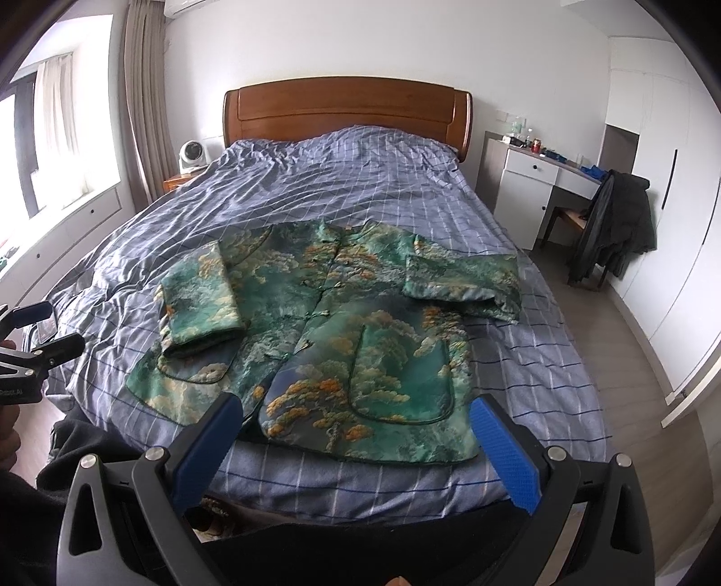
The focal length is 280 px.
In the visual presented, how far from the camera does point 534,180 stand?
4.362ft

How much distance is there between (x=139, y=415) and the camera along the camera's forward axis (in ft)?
0.995

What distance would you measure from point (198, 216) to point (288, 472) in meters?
0.845

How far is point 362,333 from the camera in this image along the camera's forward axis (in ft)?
1.300

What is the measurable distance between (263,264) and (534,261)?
1841 mm

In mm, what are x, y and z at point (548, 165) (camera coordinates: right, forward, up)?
(1197, 1231, 912)

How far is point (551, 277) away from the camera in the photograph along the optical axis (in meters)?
1.521

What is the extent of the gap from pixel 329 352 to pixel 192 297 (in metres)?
0.278

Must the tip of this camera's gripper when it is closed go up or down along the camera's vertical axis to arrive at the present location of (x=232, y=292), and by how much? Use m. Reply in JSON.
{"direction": "up", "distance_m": 0.071}

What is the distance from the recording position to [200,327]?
1.251 ft

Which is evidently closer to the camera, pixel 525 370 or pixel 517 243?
pixel 525 370

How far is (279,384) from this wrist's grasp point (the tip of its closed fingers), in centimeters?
20.8

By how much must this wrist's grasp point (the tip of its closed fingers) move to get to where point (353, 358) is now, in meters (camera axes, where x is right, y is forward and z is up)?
(-0.004, 0.237, -0.025)

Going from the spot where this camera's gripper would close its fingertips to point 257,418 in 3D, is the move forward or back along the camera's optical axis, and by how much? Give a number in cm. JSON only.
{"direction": "forward", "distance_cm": 16.1}

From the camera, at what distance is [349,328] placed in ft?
1.299

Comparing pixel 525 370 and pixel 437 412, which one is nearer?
pixel 437 412

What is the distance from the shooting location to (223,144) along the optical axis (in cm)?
166.2

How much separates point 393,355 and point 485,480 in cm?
21.3

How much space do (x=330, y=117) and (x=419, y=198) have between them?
41.27 inches

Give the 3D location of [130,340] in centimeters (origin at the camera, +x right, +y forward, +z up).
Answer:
(-41.8, 38.8, -5.2)

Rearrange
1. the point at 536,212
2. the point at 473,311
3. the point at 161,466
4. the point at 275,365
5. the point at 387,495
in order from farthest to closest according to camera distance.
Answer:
the point at 536,212
the point at 473,311
the point at 275,365
the point at 387,495
the point at 161,466

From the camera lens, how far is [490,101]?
1.340m

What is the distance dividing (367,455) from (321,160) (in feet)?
4.781

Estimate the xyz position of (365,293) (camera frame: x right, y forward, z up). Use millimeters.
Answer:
(18, 483, 32)

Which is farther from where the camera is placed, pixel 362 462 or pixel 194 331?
pixel 194 331

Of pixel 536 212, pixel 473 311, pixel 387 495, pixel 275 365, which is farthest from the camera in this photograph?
pixel 536 212

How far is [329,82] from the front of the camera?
1.325 metres
